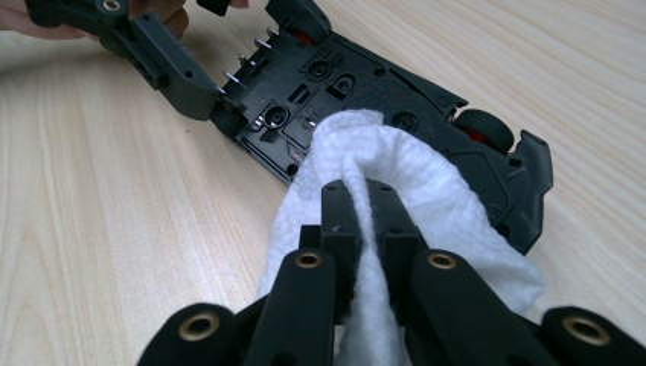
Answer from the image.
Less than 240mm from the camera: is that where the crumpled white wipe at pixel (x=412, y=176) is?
Yes
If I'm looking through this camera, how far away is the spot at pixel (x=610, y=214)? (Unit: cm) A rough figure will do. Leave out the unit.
13
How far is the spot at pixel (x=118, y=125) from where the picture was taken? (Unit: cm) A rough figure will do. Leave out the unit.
20
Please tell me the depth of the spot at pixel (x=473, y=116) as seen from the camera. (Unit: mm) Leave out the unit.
98
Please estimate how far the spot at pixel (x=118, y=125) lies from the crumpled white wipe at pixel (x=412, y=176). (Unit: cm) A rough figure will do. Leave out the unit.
18
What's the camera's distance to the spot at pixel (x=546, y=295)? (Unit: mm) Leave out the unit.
116
